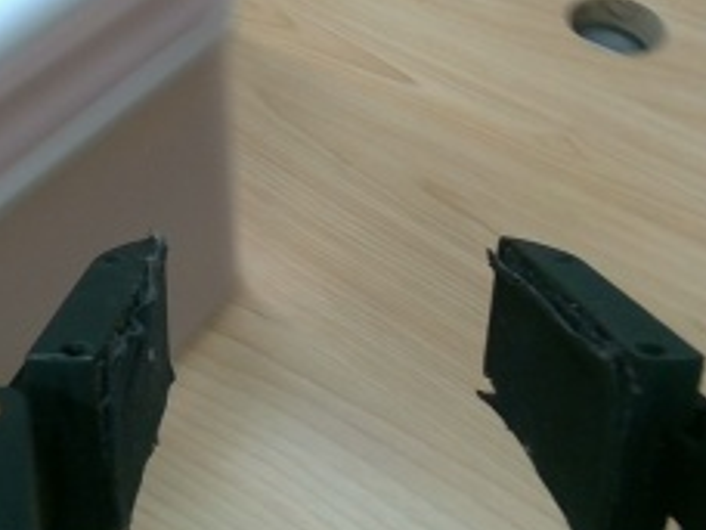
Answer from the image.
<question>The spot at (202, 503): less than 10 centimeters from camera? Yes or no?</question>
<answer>No.</answer>
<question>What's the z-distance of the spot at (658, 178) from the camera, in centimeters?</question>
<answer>Around 30.8 centimeters.</answer>
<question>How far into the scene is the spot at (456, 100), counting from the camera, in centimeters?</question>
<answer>Around 32.4 centimeters.</answer>
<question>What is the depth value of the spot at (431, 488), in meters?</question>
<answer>Around 0.224 meters.</answer>
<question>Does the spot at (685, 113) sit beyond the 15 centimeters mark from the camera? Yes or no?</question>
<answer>Yes.</answer>
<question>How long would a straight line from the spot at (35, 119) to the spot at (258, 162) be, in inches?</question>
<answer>Around 6.5 inches.</answer>
